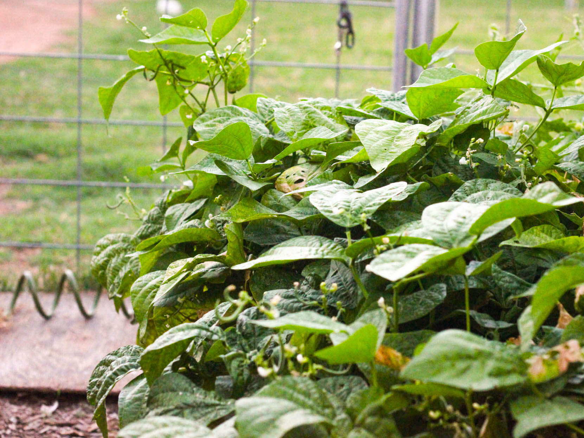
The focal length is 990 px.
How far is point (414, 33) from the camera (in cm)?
186.8
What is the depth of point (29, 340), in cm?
176.5
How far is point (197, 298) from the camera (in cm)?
105.4
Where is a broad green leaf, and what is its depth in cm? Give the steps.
Location: (467, 362)
Opposite edges: (412, 360), (526, 365)
Span in the image = √((526 - 412)² + (365 - 360)²) = 114 px
Real span ≈ 9.8 cm
Depth = focal length × real span / span in the image = 990 × 9.8 / 114 = 85.1 cm
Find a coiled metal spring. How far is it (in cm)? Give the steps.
Location: (57, 296)
Opposite edges: (15, 289), (132, 313)
Span in the image = √((132 - 15)² + (313 - 289)²) = 119 px
Real span ≈ 21.9 cm
Depth = focal length × real span / span in the image = 990 × 21.9 / 119 = 182.2 cm
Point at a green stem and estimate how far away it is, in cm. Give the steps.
Location: (541, 121)
Opposite edges: (519, 151), (556, 88)
Span in the image = √((556 - 519)² + (151 - 88)²) = 73 px
Real span ≈ 8.1 cm
Depth = focal length × real span / span in the image = 990 × 8.1 / 73 = 109.8 cm
